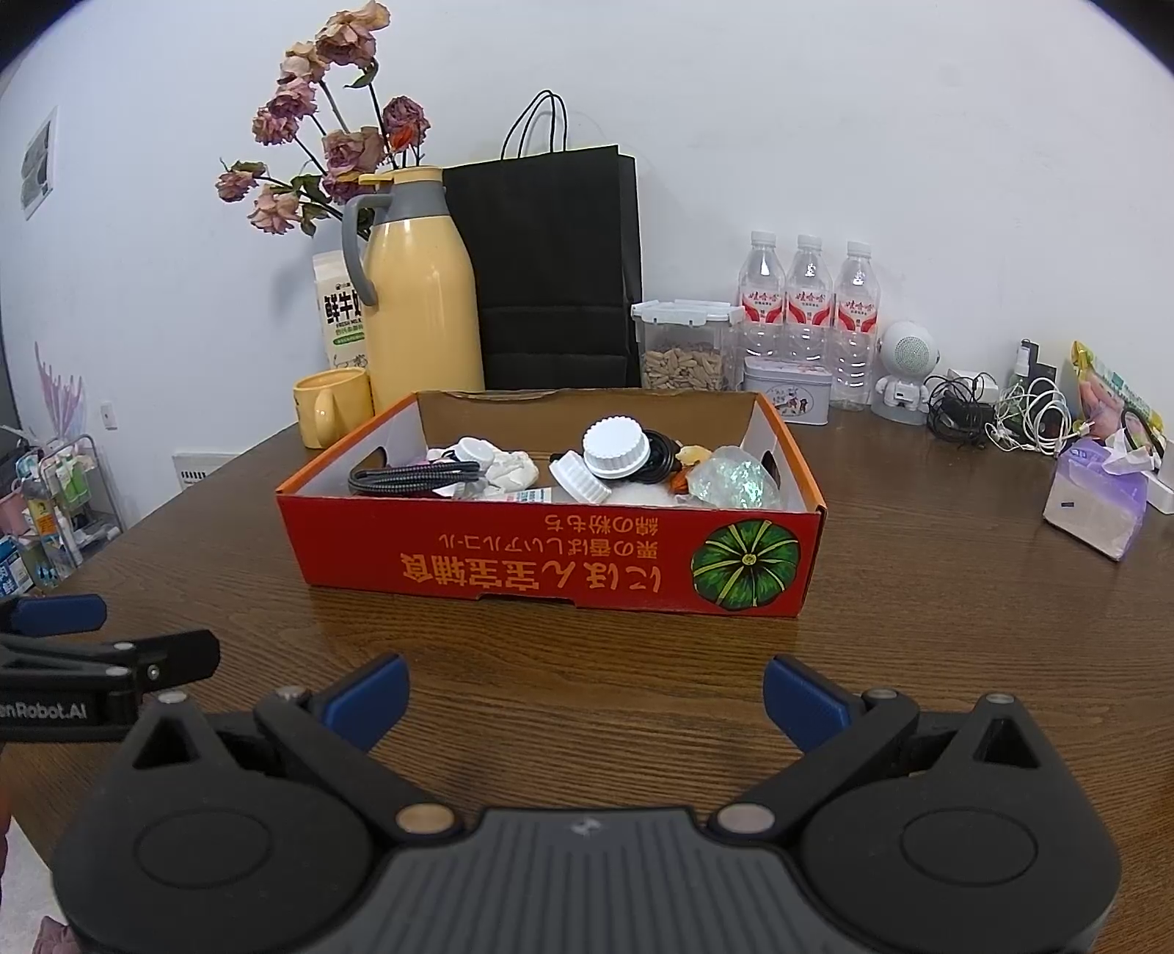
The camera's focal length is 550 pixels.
Report the depth value at the red cardboard box @ column 617, row 558. In cm, please. Return JSON.
Answer: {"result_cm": 29.5}
Please report the distance between the lens and the ribbed white plastic cap @ column 617, row 448. In cm, please. Return JSON.
Answer: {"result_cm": 32.9}
Across, is the ribbed white plastic cap @ column 617, row 448 bigger than 8 cm? Return JSON.
Answer: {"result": false}
